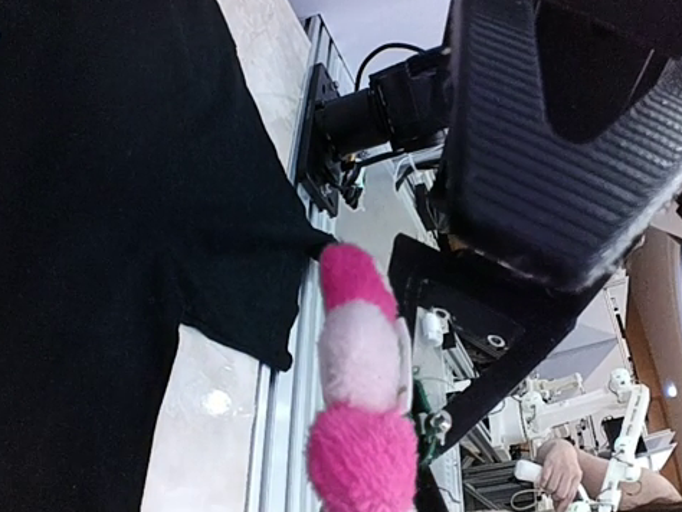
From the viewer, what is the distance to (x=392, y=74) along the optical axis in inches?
18.39

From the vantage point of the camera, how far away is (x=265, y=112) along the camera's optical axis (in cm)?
42.6

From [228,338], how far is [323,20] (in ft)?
1.713

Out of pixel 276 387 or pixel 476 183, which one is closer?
pixel 476 183

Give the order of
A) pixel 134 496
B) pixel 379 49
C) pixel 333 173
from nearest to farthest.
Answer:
pixel 134 496 < pixel 333 173 < pixel 379 49

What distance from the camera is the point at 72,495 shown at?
165 mm

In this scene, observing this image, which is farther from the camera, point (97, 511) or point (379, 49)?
point (379, 49)

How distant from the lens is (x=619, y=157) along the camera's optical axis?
61mm

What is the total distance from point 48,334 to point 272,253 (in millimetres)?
206

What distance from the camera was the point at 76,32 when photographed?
0.216 meters

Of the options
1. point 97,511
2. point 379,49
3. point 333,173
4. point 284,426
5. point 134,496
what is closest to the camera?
point 97,511

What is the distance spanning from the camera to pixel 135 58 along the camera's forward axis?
0.851 feet

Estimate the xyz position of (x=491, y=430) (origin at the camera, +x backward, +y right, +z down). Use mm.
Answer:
(-998, 311, 371)

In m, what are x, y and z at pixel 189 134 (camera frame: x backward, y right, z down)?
(-0.300, -0.095, -0.074)

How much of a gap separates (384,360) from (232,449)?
24.2cm

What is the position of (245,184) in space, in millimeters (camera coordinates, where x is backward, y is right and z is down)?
(-358, -69, -50)

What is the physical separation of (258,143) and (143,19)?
0.144 meters

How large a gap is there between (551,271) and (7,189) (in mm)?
195

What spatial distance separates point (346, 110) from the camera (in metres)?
0.500

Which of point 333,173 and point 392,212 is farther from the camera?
point 392,212

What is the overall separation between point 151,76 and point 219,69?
0.278 ft

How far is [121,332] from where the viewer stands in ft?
0.706

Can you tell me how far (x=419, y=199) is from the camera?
961 mm
